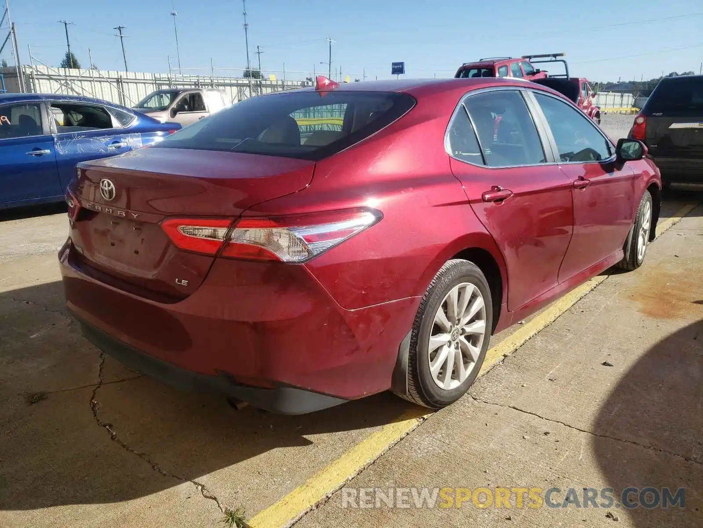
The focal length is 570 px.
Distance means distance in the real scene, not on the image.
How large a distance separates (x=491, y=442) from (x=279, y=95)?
2.26m

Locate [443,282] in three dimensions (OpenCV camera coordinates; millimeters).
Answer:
(412, 82, 2564)

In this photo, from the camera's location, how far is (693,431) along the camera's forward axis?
8.74 ft

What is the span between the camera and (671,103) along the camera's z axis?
795 cm

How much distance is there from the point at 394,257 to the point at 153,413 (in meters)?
1.50

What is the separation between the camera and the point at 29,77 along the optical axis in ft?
69.5

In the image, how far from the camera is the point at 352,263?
2.17 m

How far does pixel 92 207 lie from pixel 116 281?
0.39 m

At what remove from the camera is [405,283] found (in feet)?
7.77

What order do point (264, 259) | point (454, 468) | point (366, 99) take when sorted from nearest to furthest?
point (264, 259)
point (454, 468)
point (366, 99)

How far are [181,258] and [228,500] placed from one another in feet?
3.18

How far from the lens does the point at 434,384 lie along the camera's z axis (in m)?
2.67

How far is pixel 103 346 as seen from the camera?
8.59ft

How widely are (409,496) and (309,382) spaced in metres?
0.62

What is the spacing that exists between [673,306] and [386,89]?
2.86 m

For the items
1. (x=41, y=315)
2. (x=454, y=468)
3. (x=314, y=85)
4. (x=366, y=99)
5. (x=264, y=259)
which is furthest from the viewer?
(x=41, y=315)

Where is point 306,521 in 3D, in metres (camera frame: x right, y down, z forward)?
(-0.17, 0.97, 2.14)

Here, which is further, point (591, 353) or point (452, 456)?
point (591, 353)

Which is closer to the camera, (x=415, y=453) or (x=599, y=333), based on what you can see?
(x=415, y=453)

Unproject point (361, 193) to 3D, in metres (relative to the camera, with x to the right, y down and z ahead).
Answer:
(0.04, -0.28, 2.27)

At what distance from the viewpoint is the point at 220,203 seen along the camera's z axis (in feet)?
6.89

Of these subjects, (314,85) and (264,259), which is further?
(314,85)

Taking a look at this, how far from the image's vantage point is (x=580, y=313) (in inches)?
163
